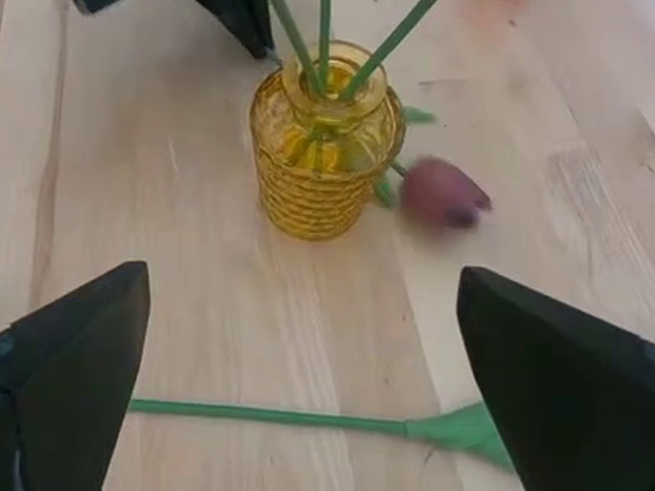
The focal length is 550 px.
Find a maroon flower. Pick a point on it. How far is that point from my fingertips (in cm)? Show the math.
Where the fingertips would meet: pixel (311, 283), depth ≈ 10.9 cm
Maroon flower: pixel (443, 194), depth ≈ 29.9 cm
Forward = object depth - fingertip depth = 29.9 - 10.9 = 19.0 cm
Right of the fingertips ≈ 9.1 cm
Down from the fingertips ≈ -1.6 cm
Distance = √(forward² + right² + down²) = √(19.0² + 9.1² + (-1.6)²) = 21.1 cm
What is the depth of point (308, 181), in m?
0.248
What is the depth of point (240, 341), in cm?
27.4
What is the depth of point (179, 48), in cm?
37.7
